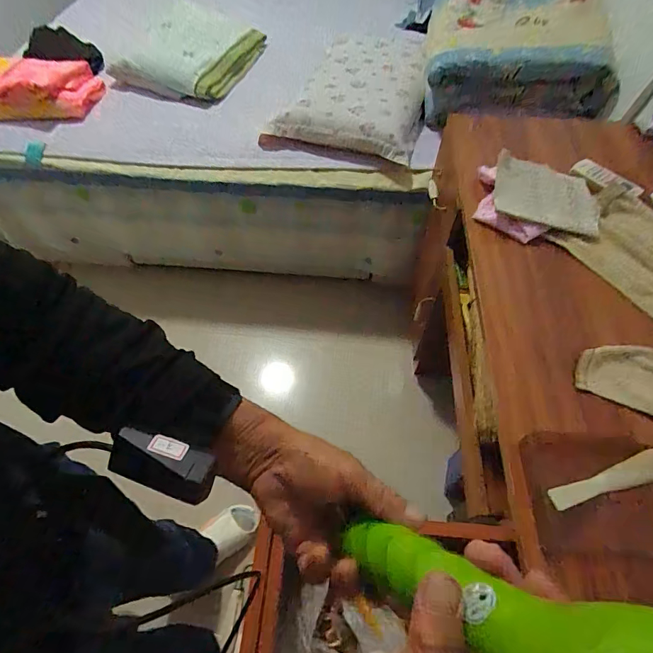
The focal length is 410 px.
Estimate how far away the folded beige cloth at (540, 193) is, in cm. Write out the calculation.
Edges: (495, 178), (599, 217)
Real size ≈ 20.5 cm
Size in pixels = √((599 − 495)² + (217 − 178)²) = 111 px
Depth = focal length × real size ÷ size in pixels = 410 × 20.5 ÷ 111 = 75.7 cm
